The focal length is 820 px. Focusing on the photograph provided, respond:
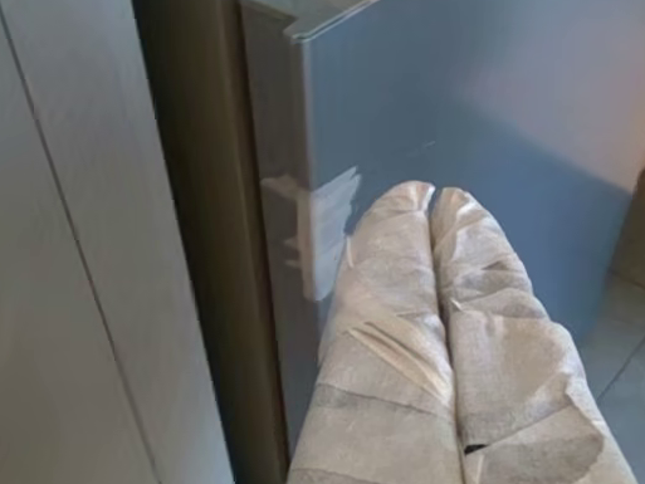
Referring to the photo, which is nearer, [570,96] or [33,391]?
[33,391]

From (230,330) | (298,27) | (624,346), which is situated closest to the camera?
(298,27)

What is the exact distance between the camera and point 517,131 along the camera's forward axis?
64.2cm

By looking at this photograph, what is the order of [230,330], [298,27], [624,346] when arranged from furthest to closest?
[624,346] → [230,330] → [298,27]

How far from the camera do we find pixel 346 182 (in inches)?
18.80

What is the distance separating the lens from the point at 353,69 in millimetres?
427

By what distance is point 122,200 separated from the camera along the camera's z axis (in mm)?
460

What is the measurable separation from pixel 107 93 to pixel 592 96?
19.03 inches

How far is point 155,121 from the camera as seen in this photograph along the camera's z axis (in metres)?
0.487

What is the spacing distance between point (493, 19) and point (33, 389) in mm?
358

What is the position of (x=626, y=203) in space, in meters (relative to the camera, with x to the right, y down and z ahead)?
(0.390, -0.051, 1.039)

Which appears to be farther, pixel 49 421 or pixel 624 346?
pixel 624 346

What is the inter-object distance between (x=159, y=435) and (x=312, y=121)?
11.76 inches

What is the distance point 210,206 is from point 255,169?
47mm

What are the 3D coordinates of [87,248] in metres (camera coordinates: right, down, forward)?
(-0.127, 0.003, 0.455)

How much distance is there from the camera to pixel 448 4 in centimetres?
47.2

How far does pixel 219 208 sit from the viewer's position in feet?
1.674

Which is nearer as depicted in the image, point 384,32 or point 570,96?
point 384,32

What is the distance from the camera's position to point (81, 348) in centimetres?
49.2

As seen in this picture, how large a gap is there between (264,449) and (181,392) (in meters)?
0.134

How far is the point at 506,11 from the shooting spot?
0.530m

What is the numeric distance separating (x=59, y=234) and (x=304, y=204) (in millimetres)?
131

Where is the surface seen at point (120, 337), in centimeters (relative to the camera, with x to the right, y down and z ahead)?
(-12.5, 5.9, 51.7)
